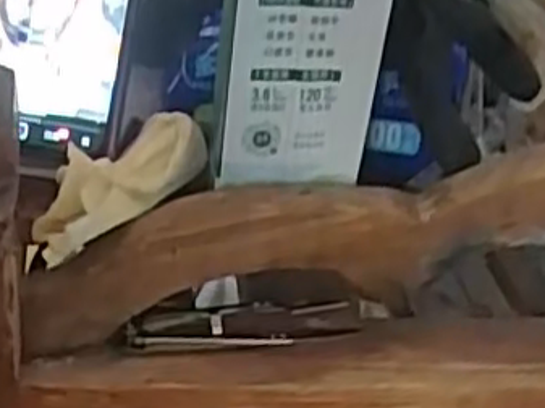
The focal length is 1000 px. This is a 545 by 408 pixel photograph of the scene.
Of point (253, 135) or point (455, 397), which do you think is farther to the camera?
point (455, 397)

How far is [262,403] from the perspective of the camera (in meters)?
0.40

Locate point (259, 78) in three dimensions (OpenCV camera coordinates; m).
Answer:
(-0.005, -0.045, 0.365)

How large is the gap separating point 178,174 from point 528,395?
0.17 meters

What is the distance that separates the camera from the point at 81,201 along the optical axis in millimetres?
357

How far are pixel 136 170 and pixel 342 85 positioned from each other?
0.281 feet

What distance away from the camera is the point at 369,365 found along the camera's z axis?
0.41 m

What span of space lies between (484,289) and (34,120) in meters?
0.23

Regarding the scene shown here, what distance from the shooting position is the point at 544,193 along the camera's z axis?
384 mm

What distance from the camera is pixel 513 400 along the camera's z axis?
1.373 ft

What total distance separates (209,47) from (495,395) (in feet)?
0.61

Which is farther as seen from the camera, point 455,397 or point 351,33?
point 455,397

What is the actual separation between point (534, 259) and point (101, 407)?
250 mm

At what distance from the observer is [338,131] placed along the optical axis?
379mm

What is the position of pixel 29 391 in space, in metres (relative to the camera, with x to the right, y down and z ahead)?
(-0.093, 0.071, 0.375)

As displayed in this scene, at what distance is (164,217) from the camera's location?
374mm

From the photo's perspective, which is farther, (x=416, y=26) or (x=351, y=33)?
(x=416, y=26)

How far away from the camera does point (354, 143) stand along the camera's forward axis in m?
0.38

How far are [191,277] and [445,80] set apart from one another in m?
0.13

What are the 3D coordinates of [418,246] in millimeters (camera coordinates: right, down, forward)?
(56, 17, 390)

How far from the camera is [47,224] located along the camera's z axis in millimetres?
367
